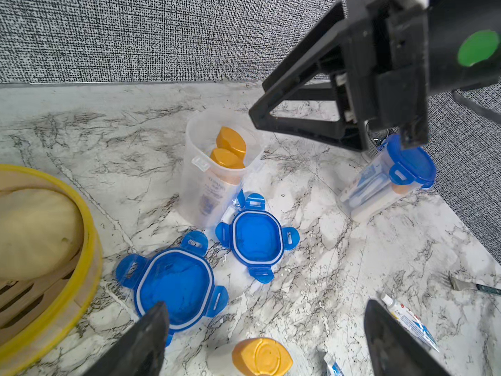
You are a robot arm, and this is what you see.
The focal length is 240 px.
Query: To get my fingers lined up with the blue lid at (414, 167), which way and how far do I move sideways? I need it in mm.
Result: 217 mm right to line up with the blue lid at (414, 167).
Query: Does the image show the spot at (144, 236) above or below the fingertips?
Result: The spot at (144, 236) appears above the fingertips in the image.
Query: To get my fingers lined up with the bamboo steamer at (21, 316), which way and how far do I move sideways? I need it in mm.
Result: 198 mm left to line up with the bamboo steamer at (21, 316).
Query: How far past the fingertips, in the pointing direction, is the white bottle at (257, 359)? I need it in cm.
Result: 2.9 cm ahead.
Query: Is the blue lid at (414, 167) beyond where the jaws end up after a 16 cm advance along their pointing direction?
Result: Yep.
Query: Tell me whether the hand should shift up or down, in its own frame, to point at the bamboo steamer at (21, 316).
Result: To aim directly at the bamboo steamer at (21, 316), the end effector must shift, in its own frame, down.
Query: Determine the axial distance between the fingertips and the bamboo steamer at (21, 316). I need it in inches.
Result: Looks like 2.4 in.
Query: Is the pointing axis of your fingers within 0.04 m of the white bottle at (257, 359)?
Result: Nope.
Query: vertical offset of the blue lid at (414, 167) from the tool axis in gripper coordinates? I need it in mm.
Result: The up/down offset of the blue lid at (414, 167) from the tool axis, in the gripper frame, is 51 mm down.
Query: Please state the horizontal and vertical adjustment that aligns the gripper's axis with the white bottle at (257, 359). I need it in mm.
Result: To line the gripper up with the white bottle at (257, 359) in its own frame, it should move 3 mm left and 89 mm down.
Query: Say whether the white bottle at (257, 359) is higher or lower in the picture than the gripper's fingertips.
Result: In the picture, the white bottle at (257, 359) appears lower than the gripper's fingertips.
